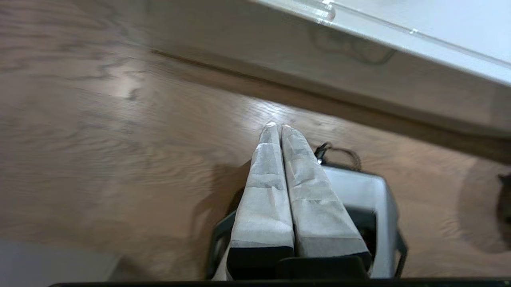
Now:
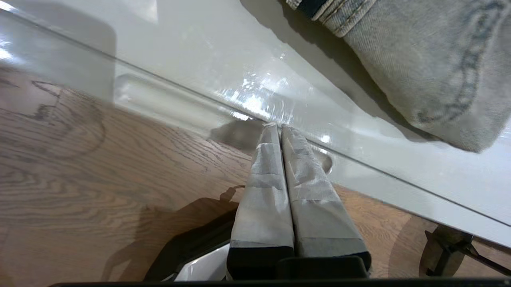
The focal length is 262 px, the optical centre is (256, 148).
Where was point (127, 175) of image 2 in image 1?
[200, 137]
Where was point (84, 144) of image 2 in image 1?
[165, 115]
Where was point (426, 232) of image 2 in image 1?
[499, 176]
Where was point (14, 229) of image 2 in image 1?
[127, 186]
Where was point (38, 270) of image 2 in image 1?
[146, 217]
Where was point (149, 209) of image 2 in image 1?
[218, 165]
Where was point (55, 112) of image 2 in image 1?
[143, 93]
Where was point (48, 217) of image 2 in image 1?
[147, 175]
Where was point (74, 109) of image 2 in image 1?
[155, 88]
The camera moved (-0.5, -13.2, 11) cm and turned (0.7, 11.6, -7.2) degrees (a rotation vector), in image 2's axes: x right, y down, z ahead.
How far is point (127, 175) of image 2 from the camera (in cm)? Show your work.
In image 1: (200, 137)
Lens distortion: small
Corrected for the turn = (200, 137) rotated by (-0.7, -11.6, 7.2) degrees = (143, 129)
Shift in y = 129 - 175 = -46 px
Pixels from centre = 129 - 148 = -19 px
Depth = (focal length * move down - pixels from centre * move ahead) / shift = (262 * (-13.2) - (-19) * 11) / (-46) = (-3458.4 - (-209)) / (-46) = -3249.4 / (-46) = 70.6 cm
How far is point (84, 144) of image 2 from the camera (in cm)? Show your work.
In image 1: (165, 115)
Lens distortion: small
Corrected for the turn = (165, 115) rotated by (-0.7, -11.6, 7.2) degrees = (106, 99)
Shift in y = 99 - 144 = -45 px
Pixels from centre = 99 - 148 = -49 px
Depth = (focal length * move down - pixels from centre * move ahead) / shift = (262 * (-13.2) - (-49) * 11) / (-45) = (-3458.4 - (-539)) / (-45) = -2919.4 / (-45) = 64.9 cm
